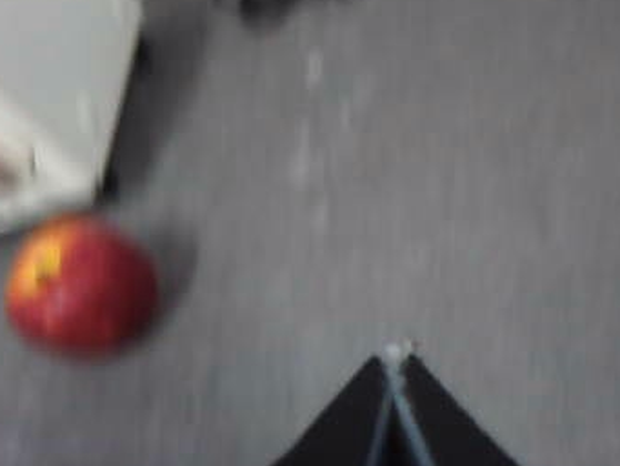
**Question:** What's the as-the-crow-flies distance from the spot at (x=226, y=317) to the apple seen at (x=80, y=283)? Use millimeters.
**Answer:** 77 mm

**Question:** Depth reading at the spot at (x=226, y=317)? Use millimeters.
**Answer:** 459 mm

**Question:** Report the depth value at the spot at (x=602, y=319). Use millimeters.
**Answer:** 359 mm

**Question:** I'm trying to tell which is farther from the camera, the spot at (x=431, y=73) or the apple seen at (x=80, y=283).
**Answer:** the spot at (x=431, y=73)

**Question:** Let me know the depth of the spot at (x=200, y=395). Use millimeters.
**Answer:** 435 mm

**Question:** Looking at this photo, what's the depth of the spot at (x=290, y=33)? Use millimeters.
**Answer:** 591 mm

